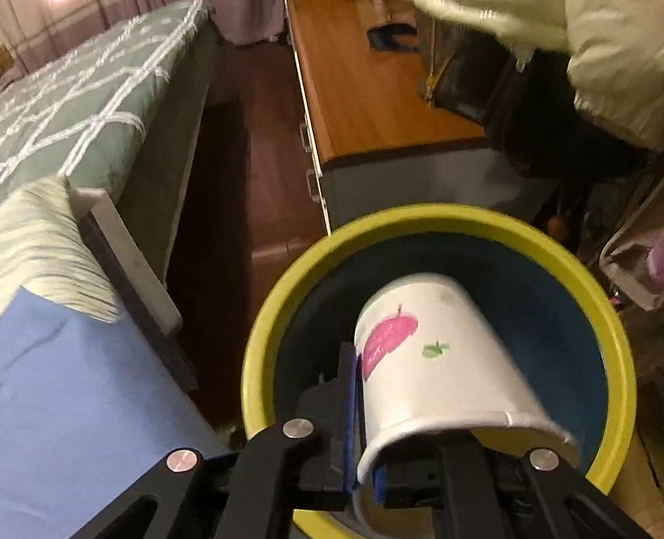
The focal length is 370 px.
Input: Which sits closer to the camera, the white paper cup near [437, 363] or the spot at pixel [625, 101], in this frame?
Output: The white paper cup near [437, 363].
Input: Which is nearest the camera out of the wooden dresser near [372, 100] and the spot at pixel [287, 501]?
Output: The spot at pixel [287, 501].
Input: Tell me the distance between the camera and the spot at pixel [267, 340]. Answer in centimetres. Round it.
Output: 21 cm.
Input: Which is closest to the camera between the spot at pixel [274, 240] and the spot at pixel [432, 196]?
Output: The spot at pixel [432, 196].
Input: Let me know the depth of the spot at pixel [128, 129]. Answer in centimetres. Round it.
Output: 70 cm.
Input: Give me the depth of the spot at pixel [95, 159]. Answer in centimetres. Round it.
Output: 61 cm.
